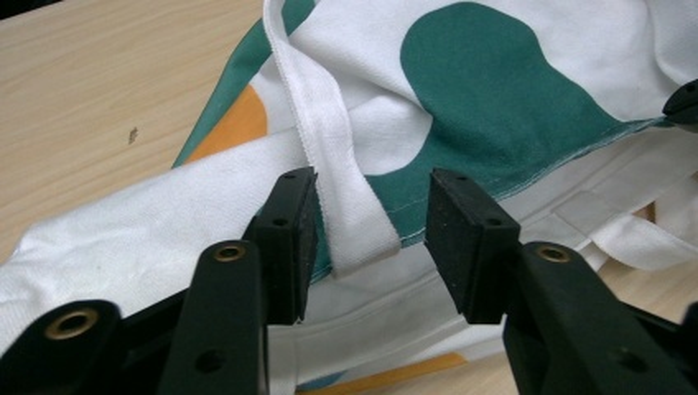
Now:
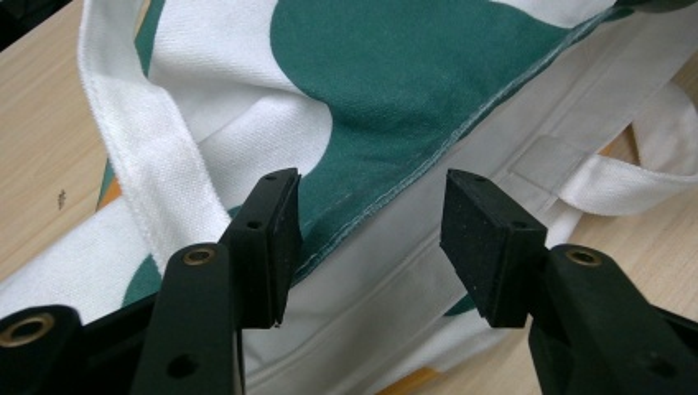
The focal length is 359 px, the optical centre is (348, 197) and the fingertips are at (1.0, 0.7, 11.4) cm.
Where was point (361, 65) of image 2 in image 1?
[465, 96]
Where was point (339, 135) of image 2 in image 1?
[431, 145]
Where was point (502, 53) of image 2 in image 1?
[566, 122]
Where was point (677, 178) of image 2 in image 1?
[691, 247]
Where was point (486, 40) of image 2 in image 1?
[556, 107]
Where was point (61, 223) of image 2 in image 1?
[130, 155]
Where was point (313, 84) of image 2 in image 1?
[431, 100]
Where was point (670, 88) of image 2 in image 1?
[692, 181]
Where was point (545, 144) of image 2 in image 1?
[586, 197]
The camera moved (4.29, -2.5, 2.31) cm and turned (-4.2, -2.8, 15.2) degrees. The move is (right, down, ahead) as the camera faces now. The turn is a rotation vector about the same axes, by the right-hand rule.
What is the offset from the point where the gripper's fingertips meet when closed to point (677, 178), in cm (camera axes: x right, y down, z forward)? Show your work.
Match in image 1: (691, 247)
Lens distortion: small
With the camera's turn undone = (691, 247) rotated by (4.2, 2.8, -15.2) degrees = (724, 124)
Shift in y = 124 - 178 = -54 px
Pixels from centre = 124 - 197 = -73 px
Depth = (focal length · move down - pixels from centre · move ahead) / shift = (359 · (-2.5) - (-73) · 2.31) / (-54) = (-897.5 - (-168.63)) / (-54) = -728.87 / (-54) = 13.5 cm
Right of the camera = (x - centre x) · depth / focal length = (677 - 348) · 13.5 / 359 = 12.4 cm
Down from the camera = (y - centre y) · depth / focal length = (178 - 197) · 13.5 / 359 = -0.7 cm
Offset = (right, down, depth) - fingertips = (12.4, -0.7, 13.5) - (1.0, 0.7, 11.4) = (11.4, -1.4, 2.1) cm
Between the fingers? no
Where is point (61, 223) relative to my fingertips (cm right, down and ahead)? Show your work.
Match in image 1: (130, 155)
Lens distortion: small
With the camera's turn undone = (130, 155) rotated by (4.2, 2.8, -15.2) degrees = (145, 185)
Shift in x = 145 - 61 = 84 px
Pixels from centre = 145 - 348 = -203 px
Depth = (focal length · move right - pixels from centre · move ahead) / shift = (359 · 4.29 - (-203) · 2.31) / 84 = (1540.11 - (-468.93)) / 84 = 2009.04 / 84 = 23.9 cm
Right of the camera ≈ -19.4 cm
Down from the camera ≈ 1.7 cm
Offset = (right, down, depth) - fingertips = (-19.4, 1.7, 23.9) - (1.0, 0.7, 11.4) = (-20.4, 1.0, 12.5) cm
Between the fingers? no
